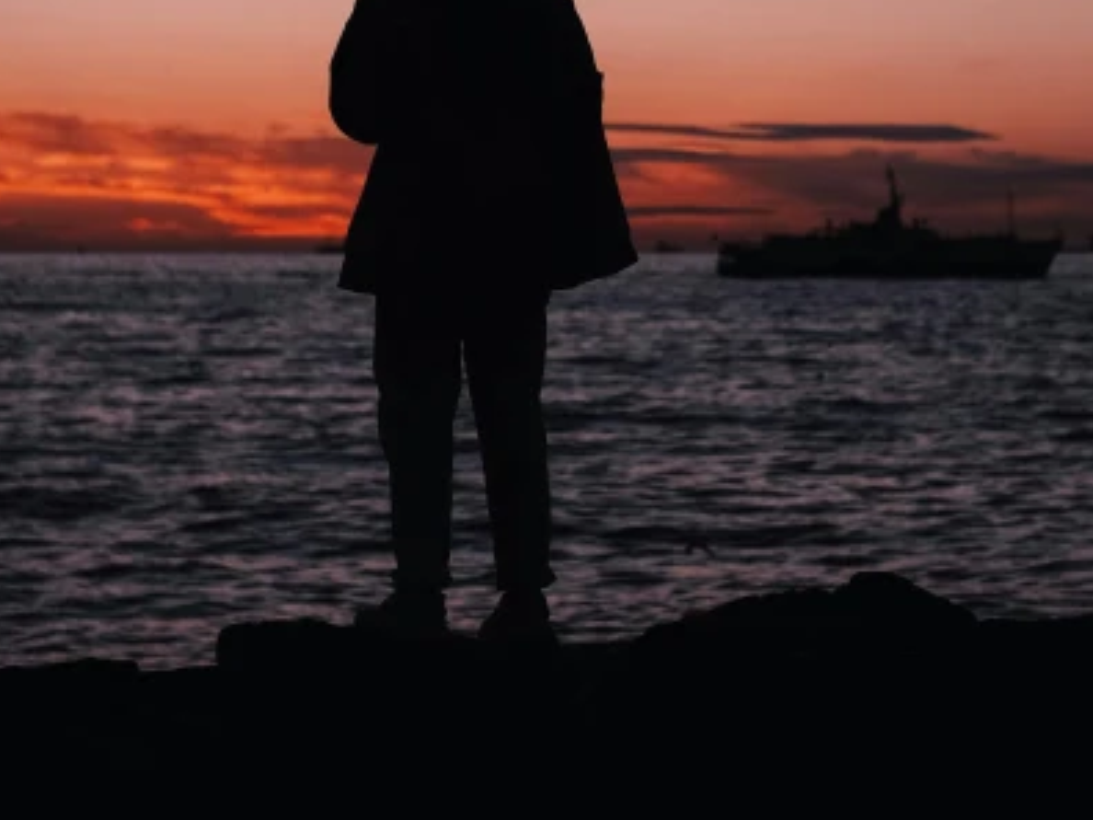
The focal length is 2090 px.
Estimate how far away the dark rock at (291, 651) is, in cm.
576.2
